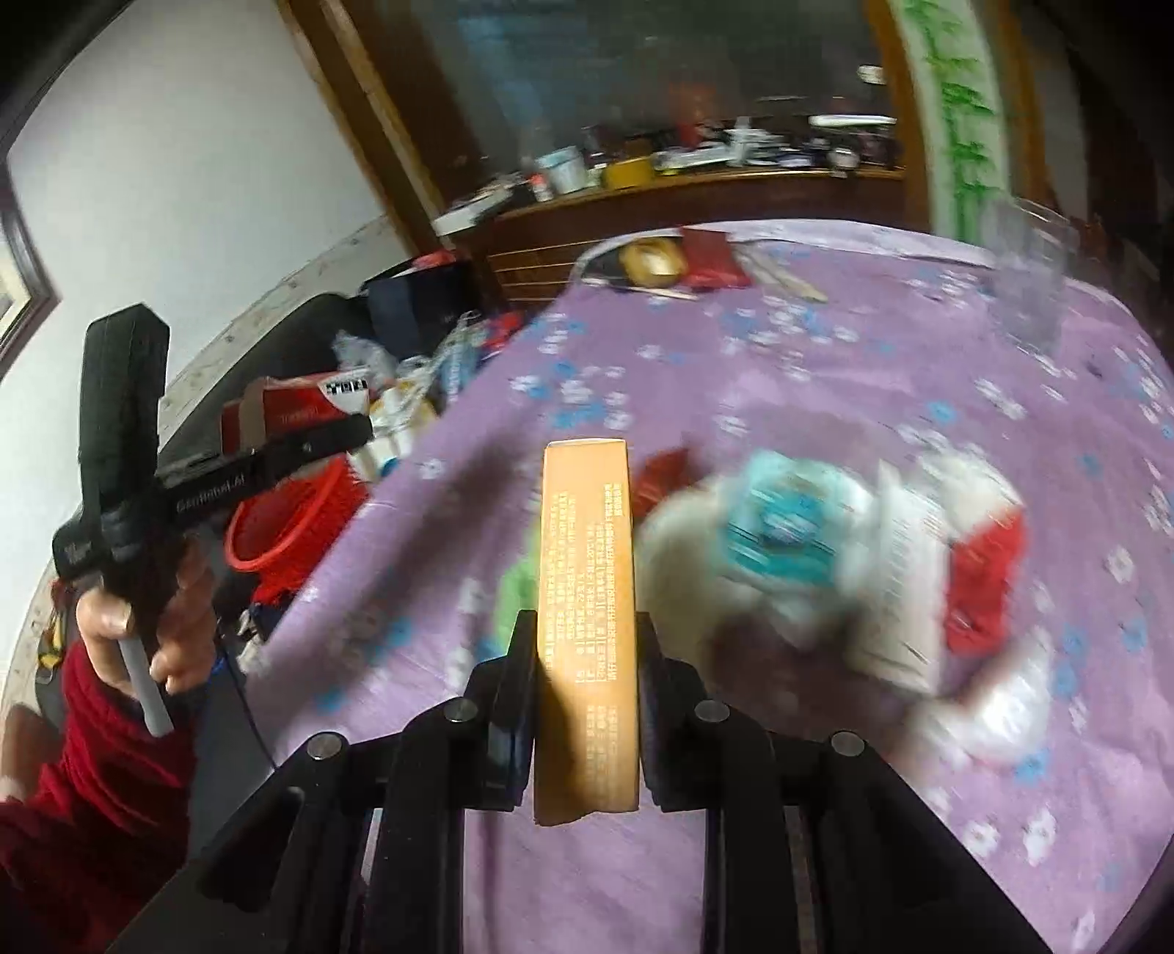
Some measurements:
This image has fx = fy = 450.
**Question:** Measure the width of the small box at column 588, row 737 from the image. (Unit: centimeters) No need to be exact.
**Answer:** 2

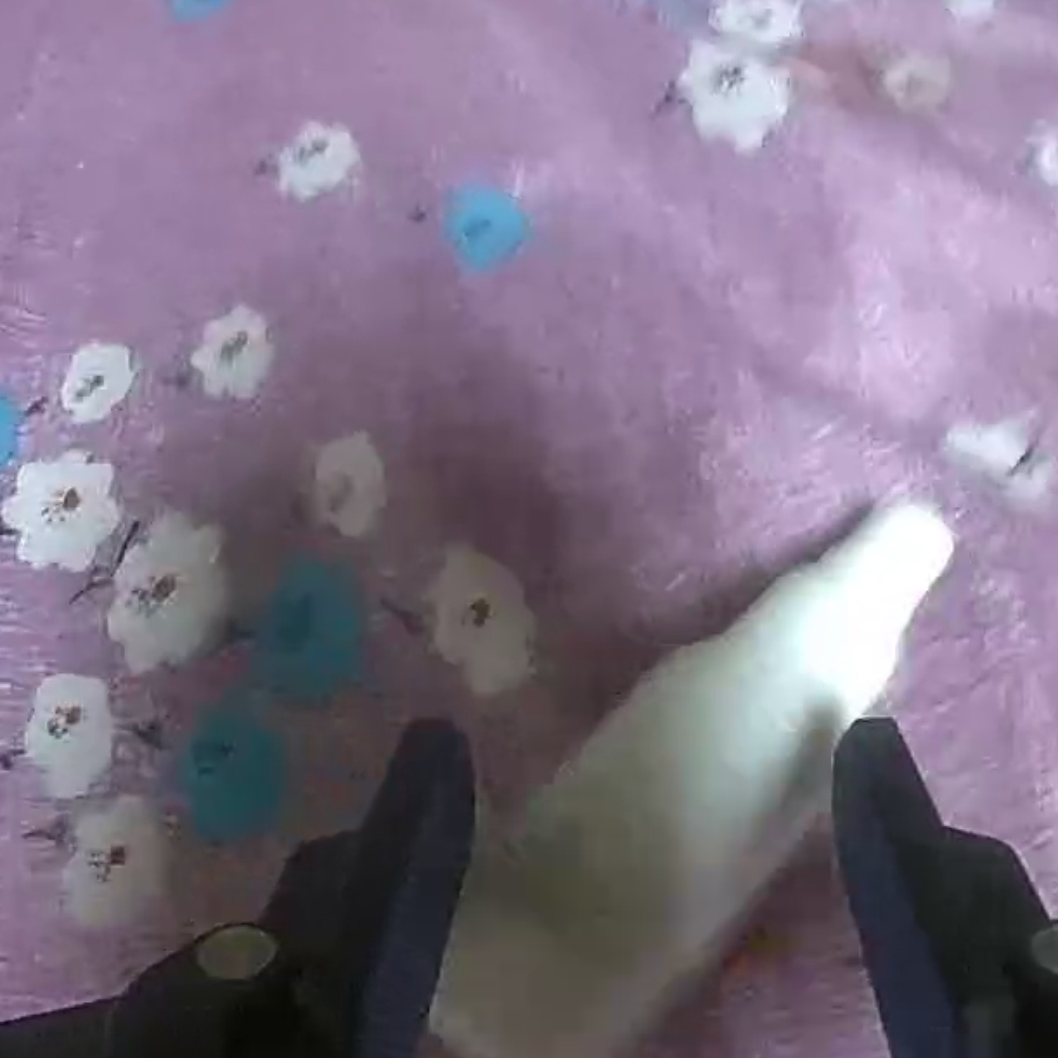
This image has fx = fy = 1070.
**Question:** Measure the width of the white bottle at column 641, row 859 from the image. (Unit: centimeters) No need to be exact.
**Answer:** 3

